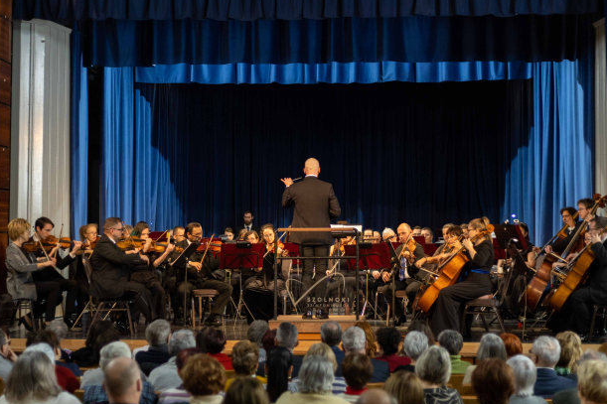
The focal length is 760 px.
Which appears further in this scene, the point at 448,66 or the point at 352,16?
the point at 448,66

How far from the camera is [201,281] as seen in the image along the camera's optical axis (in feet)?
31.1

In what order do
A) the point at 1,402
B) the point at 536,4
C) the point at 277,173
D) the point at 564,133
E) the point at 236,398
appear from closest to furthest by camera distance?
the point at 236,398 < the point at 1,402 < the point at 536,4 < the point at 564,133 < the point at 277,173

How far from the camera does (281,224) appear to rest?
1665 cm

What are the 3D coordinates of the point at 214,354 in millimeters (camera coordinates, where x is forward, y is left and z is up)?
(4783, 563, -963)

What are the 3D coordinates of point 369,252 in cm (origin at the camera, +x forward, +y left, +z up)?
(853, -74, -57)

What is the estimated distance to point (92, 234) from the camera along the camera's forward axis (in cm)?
916

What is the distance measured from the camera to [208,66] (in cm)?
1280

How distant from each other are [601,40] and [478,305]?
4168mm

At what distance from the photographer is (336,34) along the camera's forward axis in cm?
1073

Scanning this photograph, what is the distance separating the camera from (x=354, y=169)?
55.2ft

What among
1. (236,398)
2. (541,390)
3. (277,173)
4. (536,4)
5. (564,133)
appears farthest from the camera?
(277,173)

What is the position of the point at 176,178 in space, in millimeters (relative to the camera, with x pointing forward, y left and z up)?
(16373, 2755, 517)

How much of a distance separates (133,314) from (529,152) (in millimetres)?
8130

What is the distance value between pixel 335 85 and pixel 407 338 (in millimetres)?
12305

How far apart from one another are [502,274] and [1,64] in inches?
264

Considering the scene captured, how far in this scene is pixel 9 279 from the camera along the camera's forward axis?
798cm

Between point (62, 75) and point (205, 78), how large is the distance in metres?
3.06

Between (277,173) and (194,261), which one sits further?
(277,173)

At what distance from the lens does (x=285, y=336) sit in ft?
16.1

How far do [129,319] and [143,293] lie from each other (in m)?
0.45

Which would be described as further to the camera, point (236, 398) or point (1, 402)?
point (1, 402)

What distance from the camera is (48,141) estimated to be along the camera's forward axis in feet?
32.5
